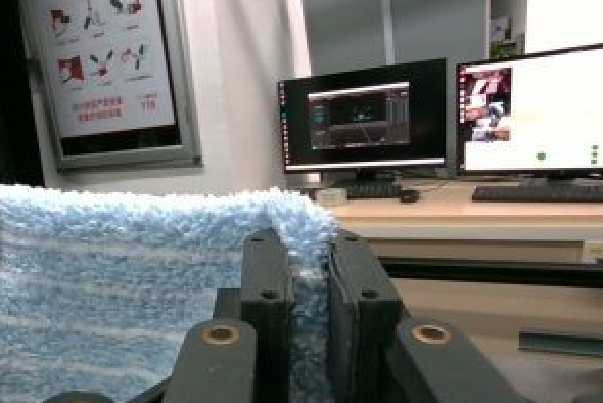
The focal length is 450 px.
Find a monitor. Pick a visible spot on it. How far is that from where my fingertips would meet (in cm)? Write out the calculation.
Where the fingertips would meet: at (298, 260), depth ≈ 11.2 cm
Monitor: at (571, 113), depth ≈ 127.9 cm
Forward = object depth - fingertip depth = 127.9 - 11.2 = 116.7 cm
Right of the fingertips ≈ 88.6 cm
Down from the fingertips ≈ -35.8 cm
Distance = √(forward² + right² + down²) = √(116.7² + 88.6² + (-35.8)²) = 150.8 cm
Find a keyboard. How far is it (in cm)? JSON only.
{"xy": [601, 193], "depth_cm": 118.3}
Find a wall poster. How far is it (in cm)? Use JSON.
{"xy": [109, 33], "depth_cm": 143.2}
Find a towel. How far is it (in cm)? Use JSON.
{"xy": [117, 260], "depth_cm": 13.2}
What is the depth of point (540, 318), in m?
1.18
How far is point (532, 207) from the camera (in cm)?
118.0
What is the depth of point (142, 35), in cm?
138.5
